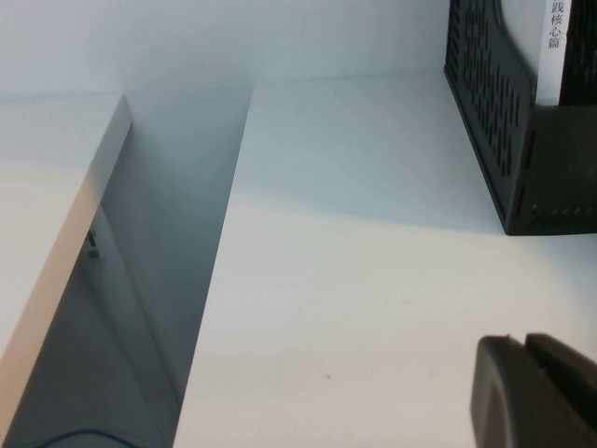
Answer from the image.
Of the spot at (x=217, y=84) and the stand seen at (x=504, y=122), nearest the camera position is the stand seen at (x=504, y=122).
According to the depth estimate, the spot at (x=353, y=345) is 32.0 centimetres from the camera.
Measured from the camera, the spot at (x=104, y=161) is 54.5 centimetres away.
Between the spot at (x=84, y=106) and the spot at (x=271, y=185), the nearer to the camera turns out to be the spot at (x=271, y=185).
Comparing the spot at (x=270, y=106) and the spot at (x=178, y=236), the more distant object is the spot at (x=178, y=236).
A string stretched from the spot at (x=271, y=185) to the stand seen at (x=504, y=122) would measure 18.0 centimetres.
